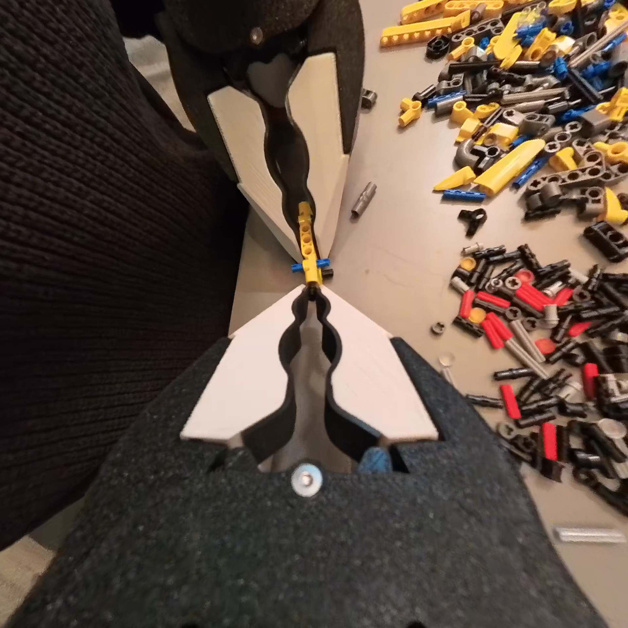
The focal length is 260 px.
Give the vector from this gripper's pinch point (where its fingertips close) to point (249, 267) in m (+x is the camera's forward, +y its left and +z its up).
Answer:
(0.045, 0.049, 0.020)

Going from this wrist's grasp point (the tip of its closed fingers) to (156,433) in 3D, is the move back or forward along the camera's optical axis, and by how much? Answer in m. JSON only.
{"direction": "back", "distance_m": 0.088}

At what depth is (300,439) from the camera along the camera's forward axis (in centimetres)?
15.7

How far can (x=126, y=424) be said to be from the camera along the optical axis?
0.14 meters

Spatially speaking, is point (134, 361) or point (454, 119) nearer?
point (134, 361)

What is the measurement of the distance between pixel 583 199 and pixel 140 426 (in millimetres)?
224

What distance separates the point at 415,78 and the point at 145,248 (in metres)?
0.23

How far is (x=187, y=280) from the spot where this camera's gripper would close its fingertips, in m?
0.08

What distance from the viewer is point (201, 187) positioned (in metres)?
0.17

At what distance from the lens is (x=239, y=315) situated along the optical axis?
0.19 meters

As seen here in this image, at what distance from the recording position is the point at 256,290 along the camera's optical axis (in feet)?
0.63

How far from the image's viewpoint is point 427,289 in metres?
0.16

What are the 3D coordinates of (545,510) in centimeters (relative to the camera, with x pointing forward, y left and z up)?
(12.1, -10.6, -9.0)

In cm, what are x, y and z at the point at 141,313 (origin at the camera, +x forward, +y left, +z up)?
(14.2, 9.3, 0.0)

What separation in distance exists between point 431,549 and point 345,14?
0.594 ft

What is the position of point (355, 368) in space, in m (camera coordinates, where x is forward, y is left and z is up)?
(0.083, -0.013, -0.017)

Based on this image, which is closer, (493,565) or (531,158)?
(493,565)

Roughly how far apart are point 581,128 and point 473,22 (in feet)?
0.40

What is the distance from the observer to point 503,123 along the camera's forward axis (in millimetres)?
168

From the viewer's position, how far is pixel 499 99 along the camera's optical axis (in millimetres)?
166

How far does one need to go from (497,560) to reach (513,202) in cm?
18.3

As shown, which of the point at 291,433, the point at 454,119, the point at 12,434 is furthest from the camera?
the point at 454,119

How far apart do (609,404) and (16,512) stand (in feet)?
0.85

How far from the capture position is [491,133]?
0.16 meters

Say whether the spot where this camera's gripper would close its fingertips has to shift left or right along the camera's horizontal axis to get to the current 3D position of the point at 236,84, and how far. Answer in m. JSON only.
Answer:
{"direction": "left", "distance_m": 0.040}

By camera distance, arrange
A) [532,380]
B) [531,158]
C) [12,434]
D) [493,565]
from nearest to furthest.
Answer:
[493,565]
[12,434]
[532,380]
[531,158]

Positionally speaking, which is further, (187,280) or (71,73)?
(187,280)
